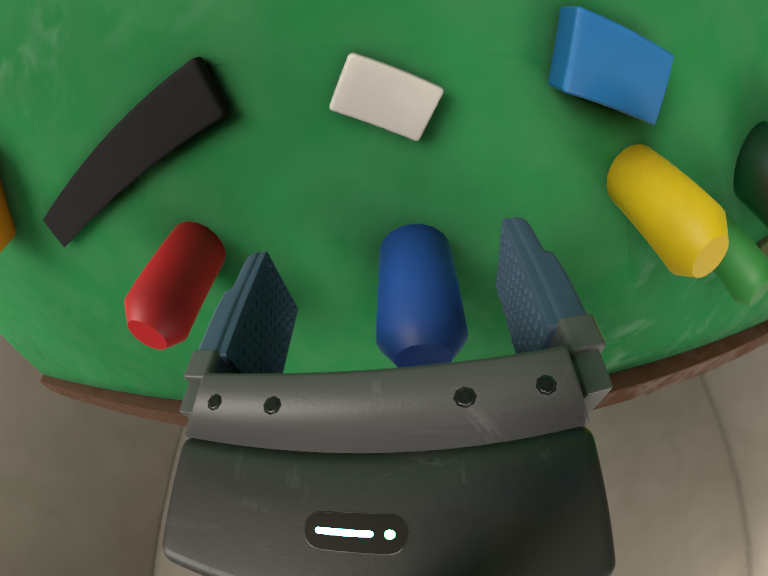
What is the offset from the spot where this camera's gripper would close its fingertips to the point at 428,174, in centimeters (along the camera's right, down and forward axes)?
(1.9, -4.4, 0.7)

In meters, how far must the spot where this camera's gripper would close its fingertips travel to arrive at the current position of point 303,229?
0.058

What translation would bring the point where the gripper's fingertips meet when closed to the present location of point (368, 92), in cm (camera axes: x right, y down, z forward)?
(-0.7, -6.8, -2.6)

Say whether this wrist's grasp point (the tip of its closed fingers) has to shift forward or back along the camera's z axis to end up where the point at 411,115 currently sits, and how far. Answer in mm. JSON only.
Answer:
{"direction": "back", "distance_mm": 20}

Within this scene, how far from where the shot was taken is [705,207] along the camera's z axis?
7.3 cm

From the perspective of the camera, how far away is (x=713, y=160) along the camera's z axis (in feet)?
0.343

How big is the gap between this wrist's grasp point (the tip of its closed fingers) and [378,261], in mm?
47

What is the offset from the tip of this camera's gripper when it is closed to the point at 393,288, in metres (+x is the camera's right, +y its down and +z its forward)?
(0.003, 0.008, 0.001)

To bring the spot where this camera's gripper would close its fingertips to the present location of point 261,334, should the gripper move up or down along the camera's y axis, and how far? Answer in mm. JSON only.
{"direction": "down", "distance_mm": 26}

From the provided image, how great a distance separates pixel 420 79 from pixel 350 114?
0.031 meters

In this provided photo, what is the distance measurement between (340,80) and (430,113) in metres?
0.038

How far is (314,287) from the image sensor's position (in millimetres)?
193

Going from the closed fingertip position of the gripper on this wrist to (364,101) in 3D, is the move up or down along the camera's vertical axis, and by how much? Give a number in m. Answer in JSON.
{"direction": "up", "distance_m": 0.065}

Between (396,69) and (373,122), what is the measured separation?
24mm

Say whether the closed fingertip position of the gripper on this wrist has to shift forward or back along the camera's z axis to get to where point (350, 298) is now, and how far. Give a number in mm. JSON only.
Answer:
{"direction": "forward", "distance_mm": 69}

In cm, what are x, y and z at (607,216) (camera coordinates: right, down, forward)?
(13.0, -4.2, 14.6)

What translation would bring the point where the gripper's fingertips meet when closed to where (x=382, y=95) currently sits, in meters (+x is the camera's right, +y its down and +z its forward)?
(-0.002, -0.067, -0.026)

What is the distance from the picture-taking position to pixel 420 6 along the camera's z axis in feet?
0.273

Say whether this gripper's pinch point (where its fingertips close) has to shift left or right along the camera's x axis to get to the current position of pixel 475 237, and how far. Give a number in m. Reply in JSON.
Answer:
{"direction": "right", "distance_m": 0.048}

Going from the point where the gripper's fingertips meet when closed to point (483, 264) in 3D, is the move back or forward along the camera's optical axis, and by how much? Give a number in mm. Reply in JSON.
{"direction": "forward", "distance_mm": 46}
